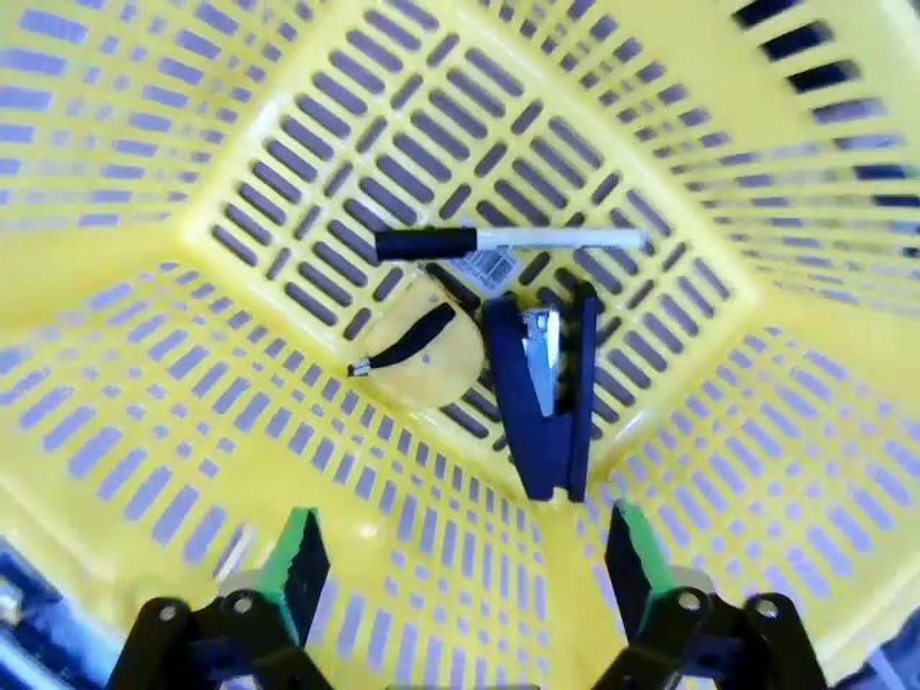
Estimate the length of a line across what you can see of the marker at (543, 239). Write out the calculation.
Actual size ≈ 13.5 cm
Opposite edges: (375, 246), (644, 235)
Apparent size = √((644 - 375)² + (246 - 235)²) = 269 px
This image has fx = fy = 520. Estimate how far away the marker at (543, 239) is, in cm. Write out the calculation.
Distance = focal length × actual size / apparent size = 520 × 13.5 / 269 = 26.1 cm
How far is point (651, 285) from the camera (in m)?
0.27
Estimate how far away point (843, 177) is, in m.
0.13
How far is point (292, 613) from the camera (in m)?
0.10
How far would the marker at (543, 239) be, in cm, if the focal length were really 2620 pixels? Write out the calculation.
Distance = focal length × actual size / apparent size = 2620 × 13.5 / 269 = 131.5 cm
